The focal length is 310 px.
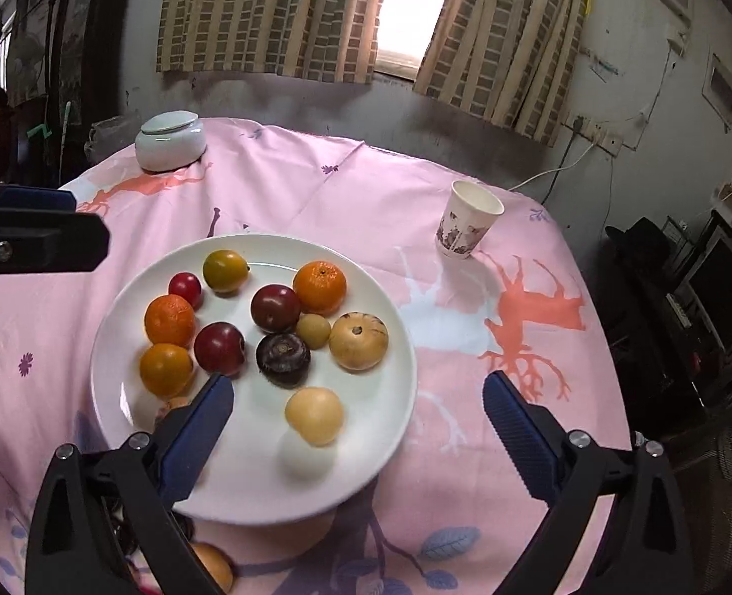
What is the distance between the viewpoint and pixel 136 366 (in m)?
0.20

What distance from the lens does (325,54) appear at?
734mm

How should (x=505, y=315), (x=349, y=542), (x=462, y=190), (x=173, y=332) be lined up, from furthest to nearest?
(x=462, y=190) → (x=505, y=315) → (x=173, y=332) → (x=349, y=542)

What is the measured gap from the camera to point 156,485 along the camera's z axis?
0.175ft

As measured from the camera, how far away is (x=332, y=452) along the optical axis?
193mm

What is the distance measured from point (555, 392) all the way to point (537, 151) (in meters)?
0.95

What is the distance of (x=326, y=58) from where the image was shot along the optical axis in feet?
2.43

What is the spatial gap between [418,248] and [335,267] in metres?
0.15

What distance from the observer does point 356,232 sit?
381mm

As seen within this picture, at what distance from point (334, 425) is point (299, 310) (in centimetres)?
9.9

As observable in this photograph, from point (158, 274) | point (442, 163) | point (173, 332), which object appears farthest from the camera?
point (442, 163)

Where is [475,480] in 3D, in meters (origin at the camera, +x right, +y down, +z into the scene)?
(0.083, 0.138, 0.194)

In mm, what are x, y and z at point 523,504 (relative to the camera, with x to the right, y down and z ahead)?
(123, 162, 177)

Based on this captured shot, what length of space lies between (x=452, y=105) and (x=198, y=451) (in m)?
0.99

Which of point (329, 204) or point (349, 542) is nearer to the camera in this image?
point (349, 542)

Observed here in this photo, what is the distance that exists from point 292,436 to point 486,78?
925 millimetres

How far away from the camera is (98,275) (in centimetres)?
24.5

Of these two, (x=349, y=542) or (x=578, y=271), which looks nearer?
(x=349, y=542)

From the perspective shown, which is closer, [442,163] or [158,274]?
[158,274]

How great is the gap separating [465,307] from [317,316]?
163 millimetres

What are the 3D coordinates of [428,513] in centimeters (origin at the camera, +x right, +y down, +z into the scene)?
(4.4, 15.1, 17.3)

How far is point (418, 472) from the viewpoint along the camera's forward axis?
0.20m

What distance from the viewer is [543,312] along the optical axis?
1.071 feet
